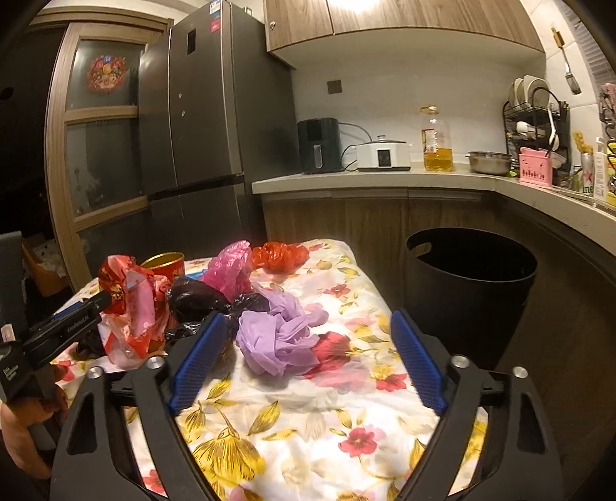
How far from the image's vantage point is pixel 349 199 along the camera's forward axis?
0.879 metres

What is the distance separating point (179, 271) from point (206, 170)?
720 millimetres

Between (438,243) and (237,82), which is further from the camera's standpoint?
(237,82)

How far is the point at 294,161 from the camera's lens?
1.358 meters

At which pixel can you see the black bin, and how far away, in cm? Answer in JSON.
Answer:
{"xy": [469, 292], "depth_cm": 21.8}

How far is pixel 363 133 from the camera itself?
1.239 m

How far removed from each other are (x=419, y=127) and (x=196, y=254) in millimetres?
1404

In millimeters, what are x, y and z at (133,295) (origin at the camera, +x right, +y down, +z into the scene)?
(-211, 52, 230)

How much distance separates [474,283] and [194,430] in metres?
0.322

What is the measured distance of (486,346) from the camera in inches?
9.06

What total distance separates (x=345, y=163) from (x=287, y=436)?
1.329 m

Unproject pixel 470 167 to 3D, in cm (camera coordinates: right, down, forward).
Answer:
(86.3, -44.7, 97.8)

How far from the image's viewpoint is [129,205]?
1083 millimetres

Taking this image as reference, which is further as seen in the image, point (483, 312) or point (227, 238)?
point (227, 238)

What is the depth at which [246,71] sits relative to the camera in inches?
32.99

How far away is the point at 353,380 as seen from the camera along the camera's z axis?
8.15 inches

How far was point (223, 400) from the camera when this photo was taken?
18.9 centimetres

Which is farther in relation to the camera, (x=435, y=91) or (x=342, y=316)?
(x=435, y=91)

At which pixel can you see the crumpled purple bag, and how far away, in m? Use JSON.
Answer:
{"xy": [277, 339], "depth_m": 0.216}
